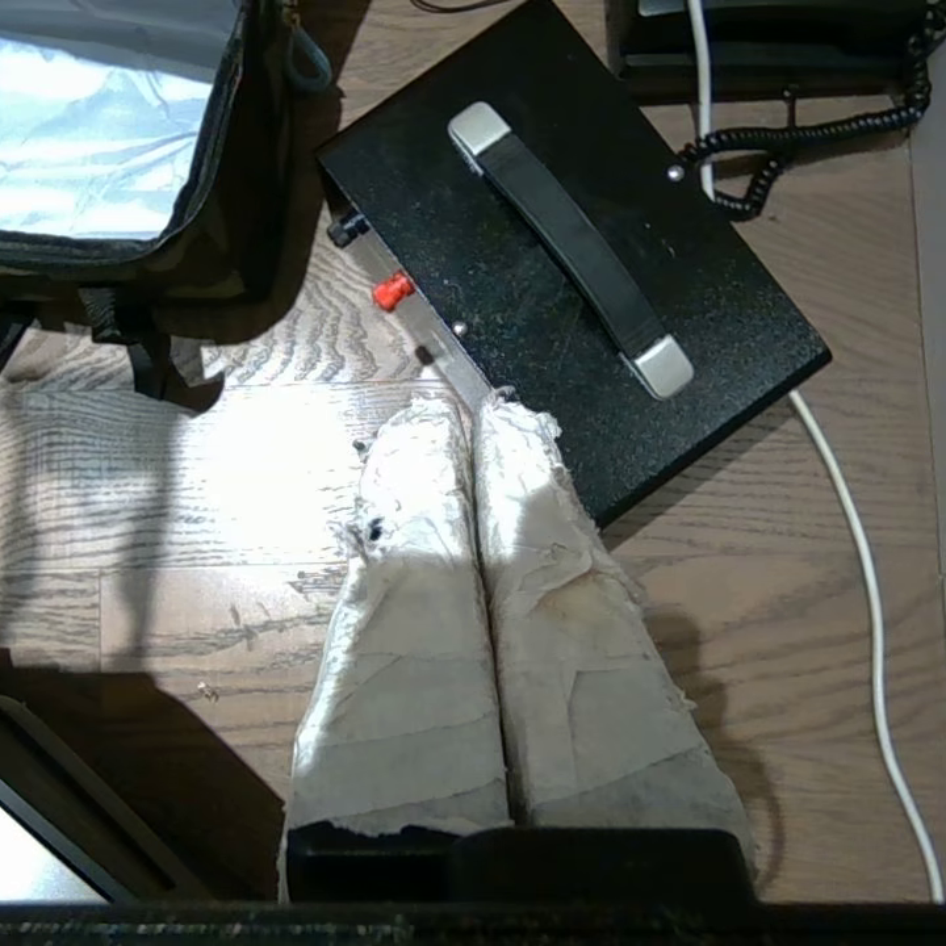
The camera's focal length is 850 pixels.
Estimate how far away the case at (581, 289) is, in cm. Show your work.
Physical size ~ 26.5 cm
Edges: (414, 80), (707, 448)
Size in pixels = sqrt((707 - 414)**2 + (448 - 80)**2) = 470 px
Depth = focal length * physical size / size in pixels = 850 * 26.5 / 470 = 47.9 cm
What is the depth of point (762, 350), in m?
0.455
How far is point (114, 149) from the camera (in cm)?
63.3
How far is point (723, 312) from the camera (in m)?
0.458
